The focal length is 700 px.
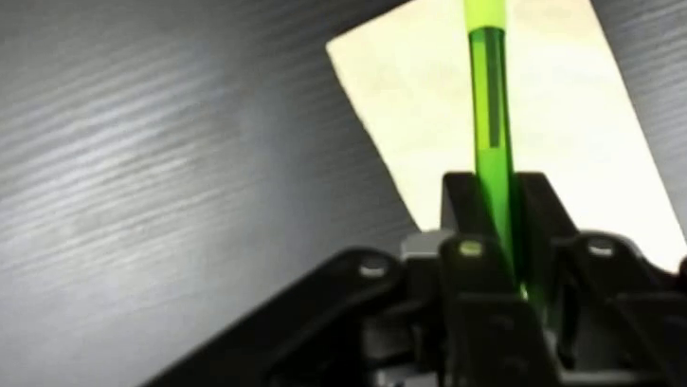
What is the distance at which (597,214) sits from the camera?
30.4cm

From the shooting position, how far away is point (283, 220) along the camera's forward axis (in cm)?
33.7

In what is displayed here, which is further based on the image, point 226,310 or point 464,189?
point 226,310

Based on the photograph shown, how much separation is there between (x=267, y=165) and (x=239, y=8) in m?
0.07

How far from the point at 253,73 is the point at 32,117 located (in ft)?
0.36

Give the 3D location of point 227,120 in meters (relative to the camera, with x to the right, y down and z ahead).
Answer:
(-0.052, -0.033, 0.317)

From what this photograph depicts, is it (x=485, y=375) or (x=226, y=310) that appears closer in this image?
(x=485, y=375)

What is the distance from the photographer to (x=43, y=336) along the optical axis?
382mm

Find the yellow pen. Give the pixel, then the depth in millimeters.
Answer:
(488, 74), 165 millimeters

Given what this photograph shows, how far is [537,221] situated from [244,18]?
0.632ft

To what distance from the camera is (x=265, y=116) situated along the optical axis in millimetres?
313

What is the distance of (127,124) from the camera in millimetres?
325

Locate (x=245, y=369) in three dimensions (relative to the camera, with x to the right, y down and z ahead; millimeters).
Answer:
(-13, 24, 98)

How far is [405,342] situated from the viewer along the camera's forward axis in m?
0.12

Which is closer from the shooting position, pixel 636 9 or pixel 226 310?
pixel 636 9

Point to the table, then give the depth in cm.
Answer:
[134, 36], 30.7 cm

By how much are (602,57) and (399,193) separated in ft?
0.34

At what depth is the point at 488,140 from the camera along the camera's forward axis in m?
0.16

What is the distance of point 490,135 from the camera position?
0.538 feet
